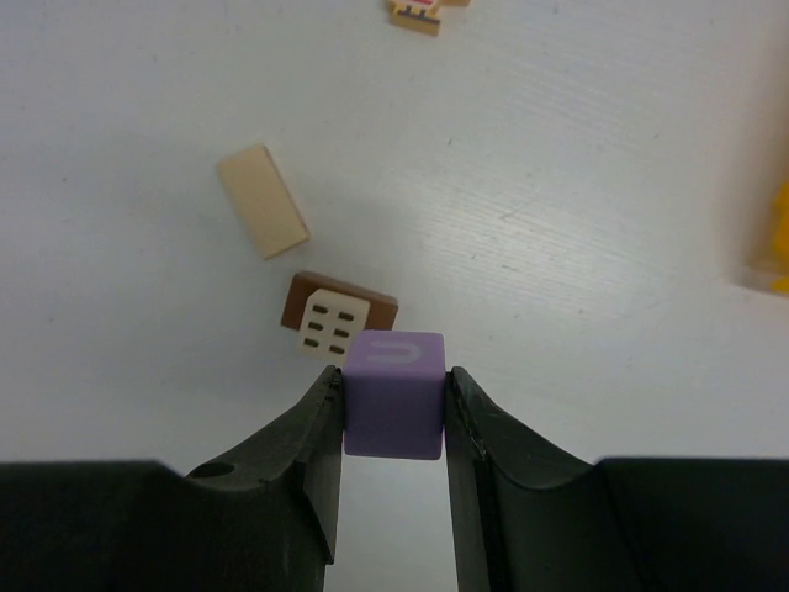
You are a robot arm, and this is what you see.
Operator: If this photo were rotated a quarter turn clockwise, would the purple block at [396, 369] end up above or below the light tan block at [255, 188]? Format: JSON
Robot: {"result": "below"}
Operator: Lowering the maximum range of a depth filter until one of the purple block at [396, 369] or the dark brown block at [305, 283] is dropped, which goes first? Format: JSON
Robot: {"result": "the dark brown block"}
Operator: If I want to set a napkin beside the light tan block at [255, 188] on the side away from the purple block at [396, 369], which side of the light tan block at [255, 188] is that in the image, right or left? Format: JSON
Robot: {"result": "left"}
Operator: Stretching a string straight from the camera to each, which of the dark brown block at [305, 283] or the purple block at [396, 369] needs more string? Format: JSON
Robot: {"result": "the dark brown block"}
